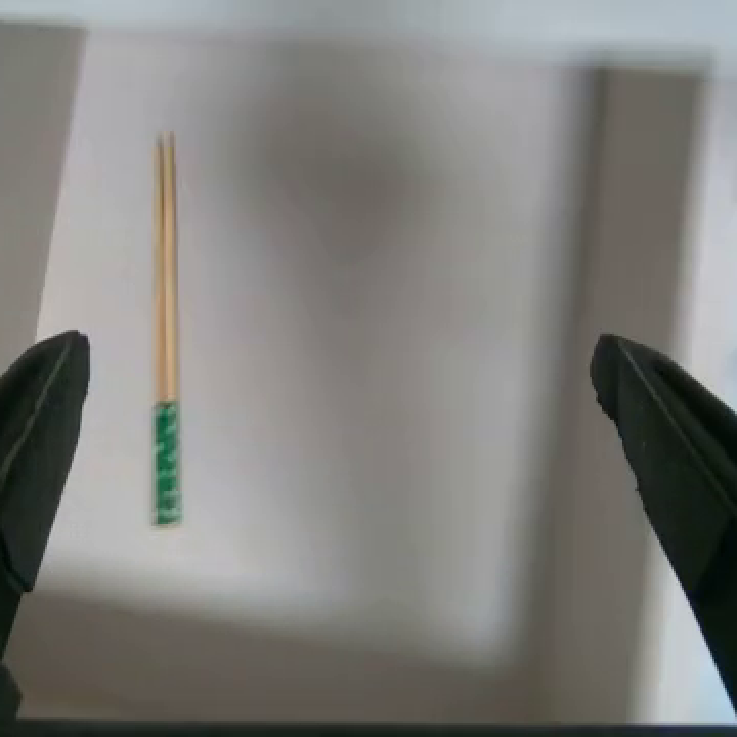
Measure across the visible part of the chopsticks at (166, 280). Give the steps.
Physical size ≈ 23.7 cm
Opposite edges: (166, 134), (166, 525)
Size in the image = 525 - 134 = 391 px
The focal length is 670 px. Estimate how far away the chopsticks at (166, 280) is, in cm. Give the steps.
Distance = focal length * physical size / size in the image = 670 * 23.7 / 391 = 40.6 cm
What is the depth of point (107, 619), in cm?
39.9
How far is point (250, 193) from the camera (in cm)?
40.5
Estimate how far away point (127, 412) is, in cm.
40.2
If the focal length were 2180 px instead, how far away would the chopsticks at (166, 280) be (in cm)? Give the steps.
Distance = focal length * physical size / size in the image = 2180 * 23.7 / 391 = 132.1 cm
